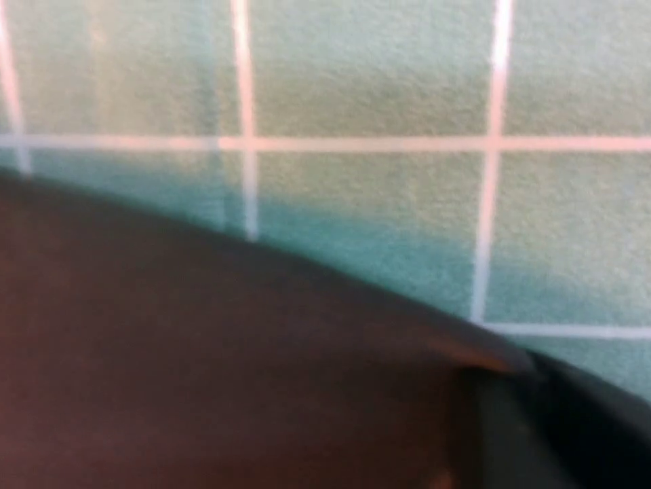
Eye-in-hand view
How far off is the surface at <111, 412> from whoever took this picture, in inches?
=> 5.4 in.
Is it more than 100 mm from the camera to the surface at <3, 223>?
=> Yes.
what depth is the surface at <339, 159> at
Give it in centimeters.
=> 11.9 cm.
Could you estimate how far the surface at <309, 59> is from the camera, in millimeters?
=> 113 mm.
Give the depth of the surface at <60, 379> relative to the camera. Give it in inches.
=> 5.3 in.
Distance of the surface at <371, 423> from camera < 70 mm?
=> No.
